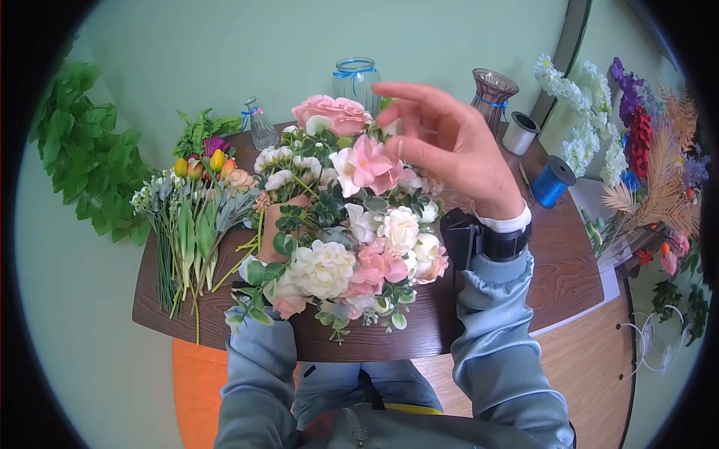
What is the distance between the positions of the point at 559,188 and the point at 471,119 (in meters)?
0.43

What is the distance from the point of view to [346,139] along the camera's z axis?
18.6 cm

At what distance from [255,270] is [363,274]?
0.286 ft

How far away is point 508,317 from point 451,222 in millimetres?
146

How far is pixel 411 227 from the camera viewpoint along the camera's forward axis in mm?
183

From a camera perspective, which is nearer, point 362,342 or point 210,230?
point 362,342

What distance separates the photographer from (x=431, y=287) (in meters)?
0.36

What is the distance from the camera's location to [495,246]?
0.20 meters

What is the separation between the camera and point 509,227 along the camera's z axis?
0.604 ft

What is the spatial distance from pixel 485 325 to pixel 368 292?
0.553 feet

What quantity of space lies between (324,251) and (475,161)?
130 millimetres

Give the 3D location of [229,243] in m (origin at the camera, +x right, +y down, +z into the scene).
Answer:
(-0.276, 0.024, 0.401)

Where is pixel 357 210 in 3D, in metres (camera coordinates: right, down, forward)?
(-0.008, -0.017, 0.187)

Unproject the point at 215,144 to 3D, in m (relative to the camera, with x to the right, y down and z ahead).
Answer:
(-0.351, -0.201, 0.420)

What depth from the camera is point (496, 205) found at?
17.9 centimetres

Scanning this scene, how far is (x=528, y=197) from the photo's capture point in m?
0.45

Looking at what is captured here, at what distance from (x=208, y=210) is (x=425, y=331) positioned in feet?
1.57

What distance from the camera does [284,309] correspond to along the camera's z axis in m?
0.17

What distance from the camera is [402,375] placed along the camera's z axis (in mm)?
451
